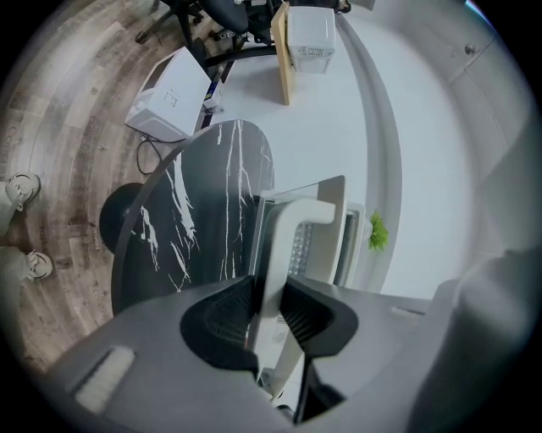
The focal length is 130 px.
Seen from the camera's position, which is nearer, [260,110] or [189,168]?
[189,168]

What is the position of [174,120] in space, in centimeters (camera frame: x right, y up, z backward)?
(-43.8, 43.8, -43.5)

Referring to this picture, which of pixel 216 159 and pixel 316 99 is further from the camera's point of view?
pixel 316 99

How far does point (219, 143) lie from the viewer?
0.474 ft

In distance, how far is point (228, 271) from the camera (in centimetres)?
22.9

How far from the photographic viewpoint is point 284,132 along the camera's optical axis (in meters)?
0.810

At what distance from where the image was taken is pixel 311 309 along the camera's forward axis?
6.7 cm

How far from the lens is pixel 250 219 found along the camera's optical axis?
0.318 metres

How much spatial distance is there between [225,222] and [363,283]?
1.091 m

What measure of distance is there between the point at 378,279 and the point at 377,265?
102 mm

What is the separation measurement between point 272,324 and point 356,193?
926 millimetres

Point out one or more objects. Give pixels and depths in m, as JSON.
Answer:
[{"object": "white bar handle", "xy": [284, 253], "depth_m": 0.086}]

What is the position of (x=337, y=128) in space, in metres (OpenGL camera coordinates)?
(0.498, 0.616, -0.757)

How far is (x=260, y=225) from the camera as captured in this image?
29.8cm

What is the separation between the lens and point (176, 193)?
9.7 cm

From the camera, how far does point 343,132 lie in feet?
2.467

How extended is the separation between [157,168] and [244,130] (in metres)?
0.172
